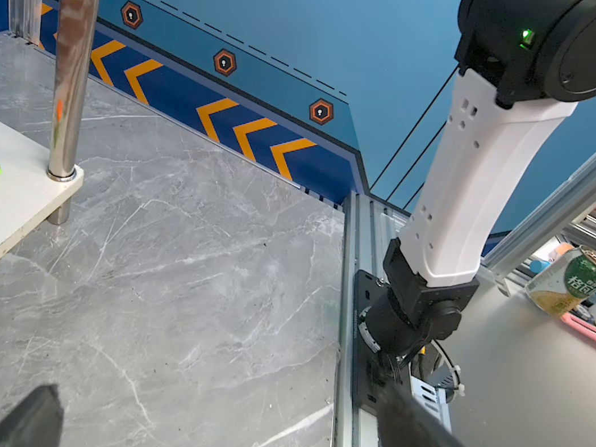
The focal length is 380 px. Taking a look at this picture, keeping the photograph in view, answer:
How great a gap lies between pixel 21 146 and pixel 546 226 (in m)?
0.799

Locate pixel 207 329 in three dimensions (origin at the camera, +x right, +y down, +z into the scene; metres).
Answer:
(-0.102, 0.108, 0.417)

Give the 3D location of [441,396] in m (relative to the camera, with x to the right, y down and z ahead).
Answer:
(0.165, 0.193, 0.529)

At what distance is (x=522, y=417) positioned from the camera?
1.884 feet

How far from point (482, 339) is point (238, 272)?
1.270 feet

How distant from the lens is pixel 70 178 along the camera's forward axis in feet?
1.198

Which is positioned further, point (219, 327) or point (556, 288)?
point (556, 288)

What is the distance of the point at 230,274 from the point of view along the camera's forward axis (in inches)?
19.11

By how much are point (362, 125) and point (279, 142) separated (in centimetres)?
15.4

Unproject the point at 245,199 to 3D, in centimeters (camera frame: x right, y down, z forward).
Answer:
(-8.7, -3.8, 60.4)

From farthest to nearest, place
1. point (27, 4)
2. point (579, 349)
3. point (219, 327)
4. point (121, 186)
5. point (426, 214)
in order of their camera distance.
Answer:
point (579, 349) > point (27, 4) > point (121, 186) > point (219, 327) > point (426, 214)

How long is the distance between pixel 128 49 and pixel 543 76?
26.47 inches

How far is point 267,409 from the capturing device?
1.298 feet

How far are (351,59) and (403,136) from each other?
15.9 cm

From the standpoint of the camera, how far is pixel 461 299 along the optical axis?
0.445 m

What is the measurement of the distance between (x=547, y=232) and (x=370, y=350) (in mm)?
421

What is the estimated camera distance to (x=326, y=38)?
638 millimetres

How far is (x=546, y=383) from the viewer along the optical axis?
65.1 cm

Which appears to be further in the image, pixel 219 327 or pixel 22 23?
pixel 22 23

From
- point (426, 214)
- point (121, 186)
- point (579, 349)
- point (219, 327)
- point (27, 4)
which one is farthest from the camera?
point (579, 349)

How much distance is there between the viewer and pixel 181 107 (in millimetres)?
727

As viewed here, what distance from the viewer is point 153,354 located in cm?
36.7
